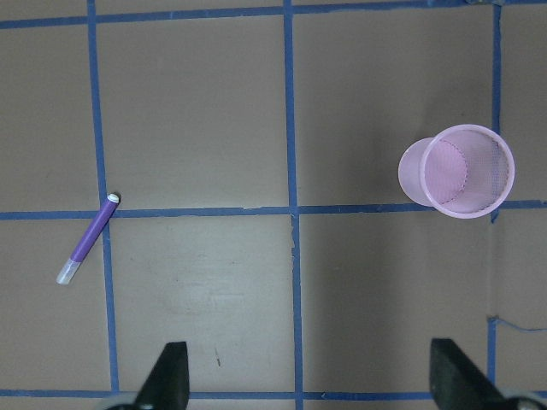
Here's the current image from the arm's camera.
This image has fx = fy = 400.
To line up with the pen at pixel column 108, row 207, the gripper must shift left.
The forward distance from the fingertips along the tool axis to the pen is 329 millimetres.
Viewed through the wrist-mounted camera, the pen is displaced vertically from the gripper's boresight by 19 millimetres up.
